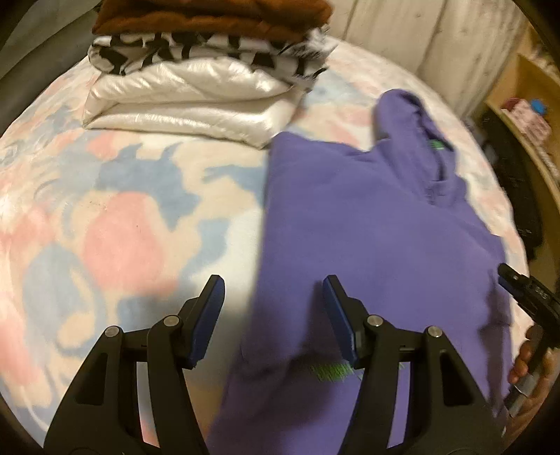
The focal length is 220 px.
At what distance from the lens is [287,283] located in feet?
0.47

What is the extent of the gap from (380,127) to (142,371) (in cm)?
40.8

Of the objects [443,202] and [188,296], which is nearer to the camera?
[188,296]

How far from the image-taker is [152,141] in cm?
21.5

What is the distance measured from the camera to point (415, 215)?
20.3cm

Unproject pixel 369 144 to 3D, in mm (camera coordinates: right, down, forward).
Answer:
(145, -120, 302)

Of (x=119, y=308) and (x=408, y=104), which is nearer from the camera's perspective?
(x=119, y=308)

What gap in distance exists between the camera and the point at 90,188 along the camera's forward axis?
0.16 meters

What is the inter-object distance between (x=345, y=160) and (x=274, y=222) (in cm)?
10.9

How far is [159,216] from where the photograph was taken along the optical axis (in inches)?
6.73

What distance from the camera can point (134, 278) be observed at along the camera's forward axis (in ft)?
0.45

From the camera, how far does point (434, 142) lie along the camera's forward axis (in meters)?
0.37

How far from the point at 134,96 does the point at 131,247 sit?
178 millimetres

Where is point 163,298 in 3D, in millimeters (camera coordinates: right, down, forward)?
(-82, 57, 138)

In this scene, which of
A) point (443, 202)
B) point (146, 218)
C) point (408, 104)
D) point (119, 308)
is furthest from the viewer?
point (408, 104)

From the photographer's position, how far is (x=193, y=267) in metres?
0.16

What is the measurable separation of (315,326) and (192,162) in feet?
0.62

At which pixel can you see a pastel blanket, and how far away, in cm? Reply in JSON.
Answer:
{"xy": [139, 224], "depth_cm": 16.2}
